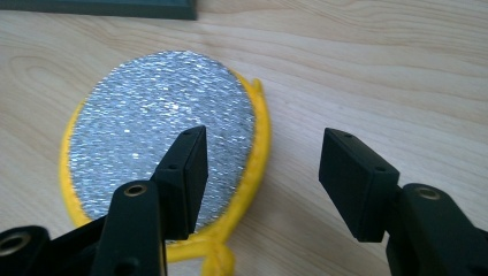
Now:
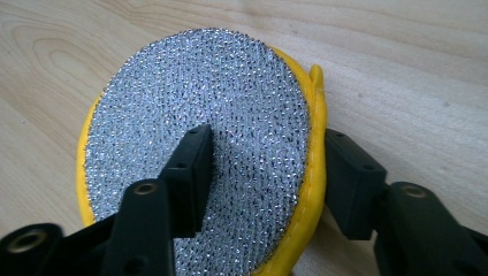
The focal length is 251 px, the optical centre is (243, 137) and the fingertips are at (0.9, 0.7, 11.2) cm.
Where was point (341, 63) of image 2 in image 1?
[272, 80]
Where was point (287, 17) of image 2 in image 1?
[234, 48]
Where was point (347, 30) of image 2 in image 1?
[276, 58]
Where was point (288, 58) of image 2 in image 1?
[237, 73]
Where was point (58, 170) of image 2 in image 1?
[30, 170]
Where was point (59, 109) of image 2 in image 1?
[33, 116]
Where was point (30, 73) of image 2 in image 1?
[4, 84]
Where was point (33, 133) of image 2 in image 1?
[4, 138]
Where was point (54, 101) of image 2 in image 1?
[29, 109]
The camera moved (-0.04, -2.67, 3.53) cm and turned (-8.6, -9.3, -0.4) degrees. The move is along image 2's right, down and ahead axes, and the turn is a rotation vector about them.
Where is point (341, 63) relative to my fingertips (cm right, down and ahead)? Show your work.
Match in image 1: (272, 80)
Lens distortion: small
With the camera's turn undone = (272, 80) rotated by (8.6, 9.3, 0.4) degrees = (318, 36)
Parallax in y = 36 - 63 = -27 px
Pixels from centre = 36 - 137 = -101 px
Depth = (focal length · move down - pixels from centre · move ahead) / parallax = (251 · (-2.67) - (-101) · 3.53) / (-27) = (-670.17 - (-356.53)) / (-27) = -313.64 / (-27) = 11.6 cm
Right of the camera = (x - centre x) · depth / focal length = (341 - 243) · 11.6 / 251 = 4.5 cm
Down from the camera = (y - centre y) · depth / focal length = (63 - 137) · 11.6 / 251 = -3.4 cm
From the fingertips = (right, down, depth) - fingertips = (4.5, -3.4, 11.6) - (0.9, 0.7, 11.2) = (3.6, -4.1, 0.4) cm
Would the fingertips close on that exact spot? no
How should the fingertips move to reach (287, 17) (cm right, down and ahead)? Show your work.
Match in image 1: (234, 48)
Lens distortion: small
With the camera's turn undone = (234, 48) rotated by (8.6, 9.3, 0.4) degrees = (277, 2)
Parallax in y = 2 - 17 = -15 px
Pixels from centre = 2 - 137 = -135 px
Depth = (focal length · move down - pixels from centre · move ahead) / parallax = (251 · (-2.67) - (-135) · 3.53) / (-15) = (-670.17 - (-476.55)) / (-15) = -193.62 / (-15) = 12.9 cm
Right of the camera = (x - centre x) · depth / focal length = (287 - 243) · 12.9 / 251 = 2.3 cm
Down from the camera = (y - centre y) · depth / focal length = (17 - 137) · 12.9 / 251 = -6.2 cm
From the fingertips = (right, down, depth) - fingertips = (2.3, -6.2, 12.9) - (0.9, 0.7, 11.2) = (1.4, -6.9, 1.7) cm
Would the fingertips close on that exact spot? no
